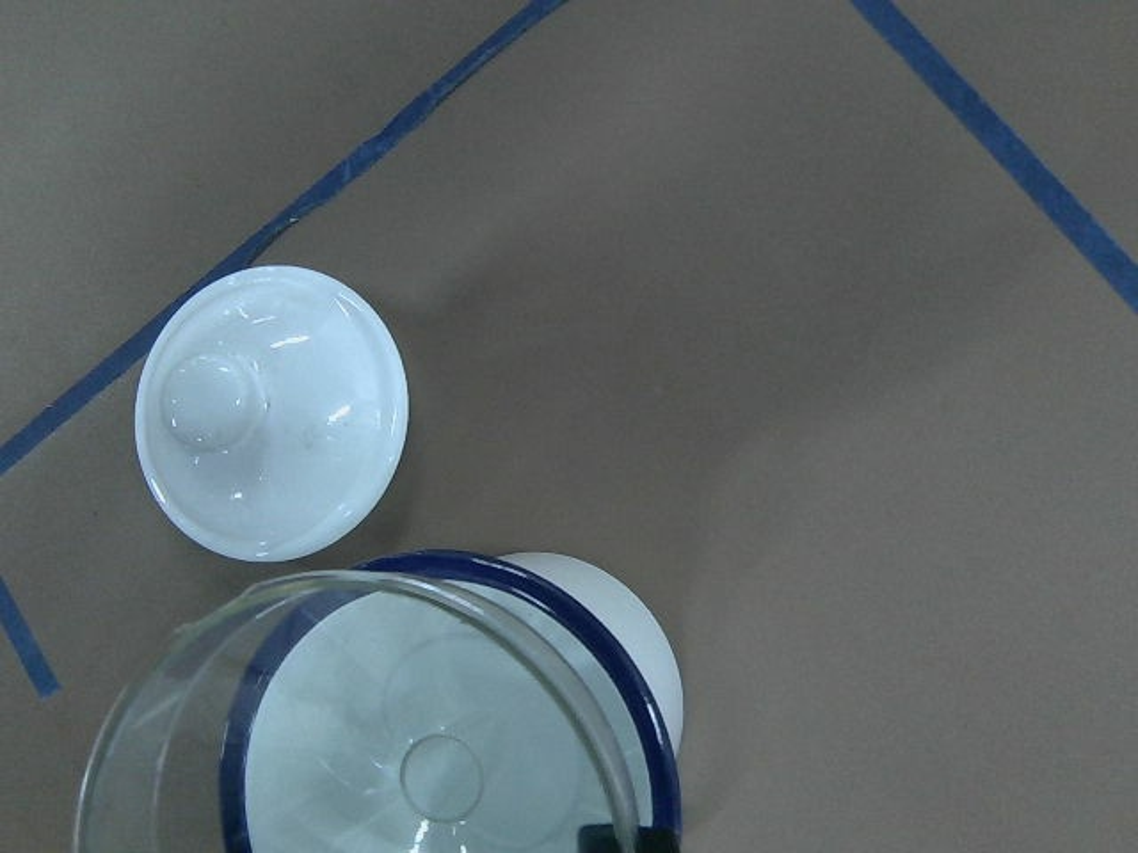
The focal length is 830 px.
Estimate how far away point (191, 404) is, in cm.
26.5
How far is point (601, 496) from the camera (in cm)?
28.2
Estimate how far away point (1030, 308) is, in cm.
25.9
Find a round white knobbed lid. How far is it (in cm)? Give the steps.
Pixel: (271, 407)
Edge pixels: (272, 267), (272, 558)
Span in pixels = 558 - 267 = 291 px
True span ~ 10.3 cm
Distance from the camera = focal length * true span / span in pixels = 830 * 10.3 / 291 = 29.4 cm
